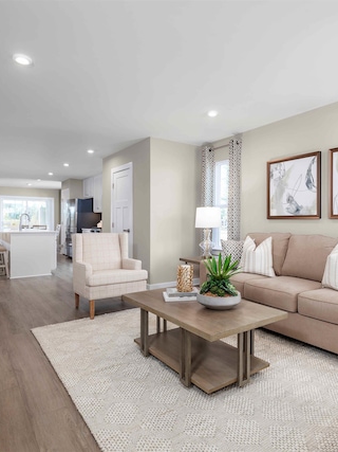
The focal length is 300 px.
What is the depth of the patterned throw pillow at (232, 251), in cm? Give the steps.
Endpoints: (221, 250), (242, 250)
Real span ~ 28.0 cm
Apparent span = 242 - 221 = 21 px
Distance from the camera = focal length * real span / apparent span = 300 * 28.0 / 21 = 400.0 cm
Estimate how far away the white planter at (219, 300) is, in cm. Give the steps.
Endpoints: (196, 299), (241, 299)
Real span ~ 32.6 cm
Apparent span = 241 - 196 = 45 px
Distance from the camera = focal length * real span / apparent span = 300 * 32.6 / 45 = 217.3 cm
